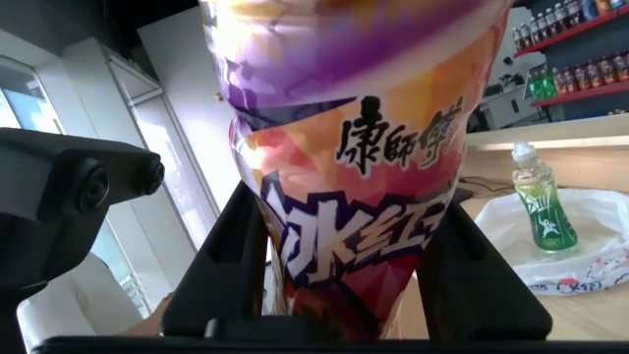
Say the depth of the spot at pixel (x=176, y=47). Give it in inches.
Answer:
167.1 inches from the camera.
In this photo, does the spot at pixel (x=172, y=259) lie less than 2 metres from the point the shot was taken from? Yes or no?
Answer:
No
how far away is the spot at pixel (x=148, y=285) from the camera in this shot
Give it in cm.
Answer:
The depth is 296.4 centimetres.
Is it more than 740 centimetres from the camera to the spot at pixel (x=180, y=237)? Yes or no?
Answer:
No
